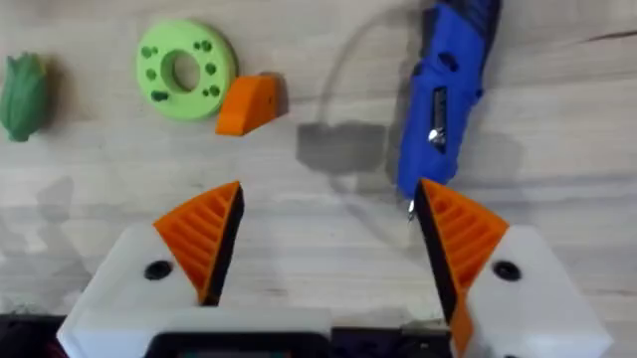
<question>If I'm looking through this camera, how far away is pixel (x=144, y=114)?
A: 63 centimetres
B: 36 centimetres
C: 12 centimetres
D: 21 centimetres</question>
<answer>B</answer>
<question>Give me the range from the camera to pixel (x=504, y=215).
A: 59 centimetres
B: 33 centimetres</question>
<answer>B</answer>
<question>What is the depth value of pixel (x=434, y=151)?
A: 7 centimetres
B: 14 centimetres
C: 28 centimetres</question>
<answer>C</answer>
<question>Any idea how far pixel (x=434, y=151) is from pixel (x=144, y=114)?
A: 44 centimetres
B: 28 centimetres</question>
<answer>B</answer>
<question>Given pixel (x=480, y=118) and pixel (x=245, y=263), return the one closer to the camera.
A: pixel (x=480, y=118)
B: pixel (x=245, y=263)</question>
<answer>A</answer>
